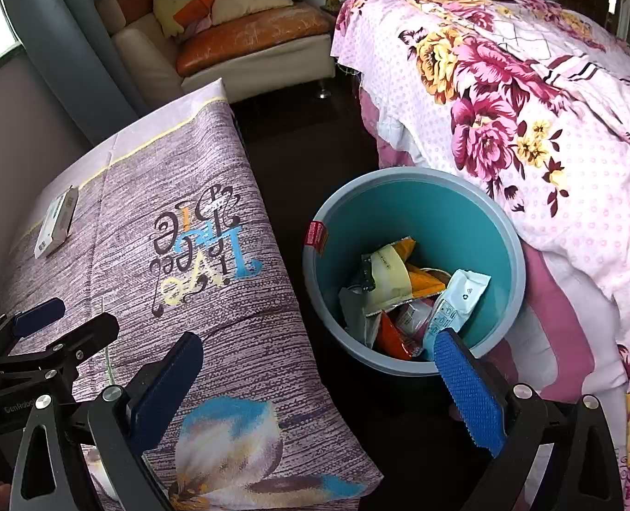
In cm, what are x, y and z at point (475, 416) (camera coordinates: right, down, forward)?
(4.9, 4.9, 6.6)

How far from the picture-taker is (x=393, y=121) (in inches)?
19.48

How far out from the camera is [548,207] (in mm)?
198

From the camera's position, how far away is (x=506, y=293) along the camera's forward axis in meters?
0.249

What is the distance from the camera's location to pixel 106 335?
13.3 cm

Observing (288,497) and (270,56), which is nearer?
(288,497)

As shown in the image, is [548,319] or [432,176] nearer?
[548,319]

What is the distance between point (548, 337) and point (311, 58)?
1.198 metres

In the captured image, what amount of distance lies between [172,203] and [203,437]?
23.8 centimetres

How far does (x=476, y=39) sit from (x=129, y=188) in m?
0.525

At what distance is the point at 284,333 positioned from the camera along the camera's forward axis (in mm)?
207

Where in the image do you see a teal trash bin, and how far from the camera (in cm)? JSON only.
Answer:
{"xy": [416, 270], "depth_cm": 37.1}

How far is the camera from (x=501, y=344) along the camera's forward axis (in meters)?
0.355

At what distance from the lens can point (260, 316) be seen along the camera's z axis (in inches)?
8.24

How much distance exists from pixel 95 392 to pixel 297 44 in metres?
1.198

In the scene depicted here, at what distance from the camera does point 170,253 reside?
0.251 meters

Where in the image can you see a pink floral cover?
[554, 118]

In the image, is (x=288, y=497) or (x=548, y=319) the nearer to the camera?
(x=288, y=497)

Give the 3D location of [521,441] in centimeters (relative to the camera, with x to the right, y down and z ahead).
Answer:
(4.8, 4.4, 4.2)
